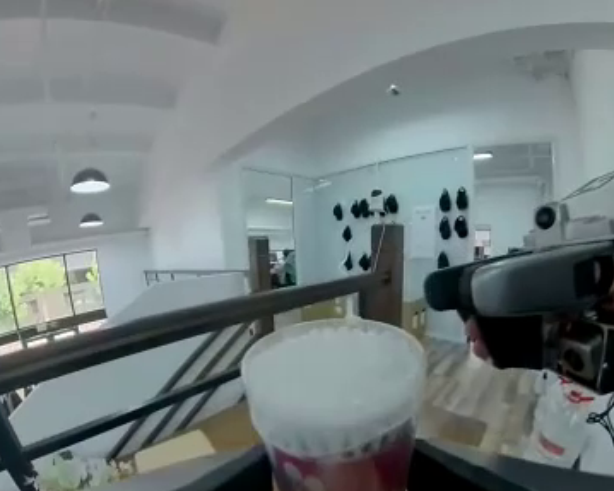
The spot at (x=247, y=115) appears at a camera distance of 2.30 meters.
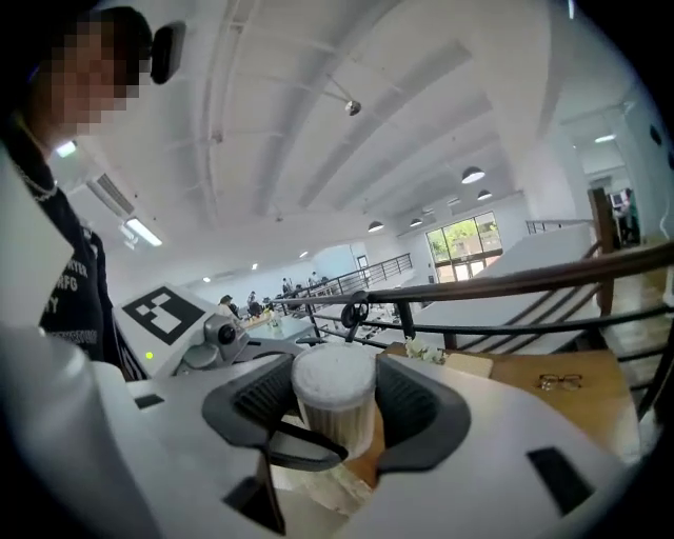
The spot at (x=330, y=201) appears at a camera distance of 5.18 meters.
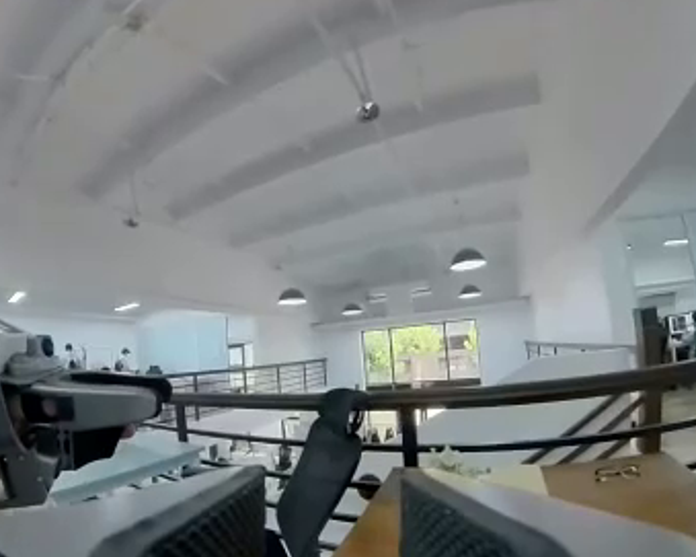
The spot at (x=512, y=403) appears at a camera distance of 1.01 meters.
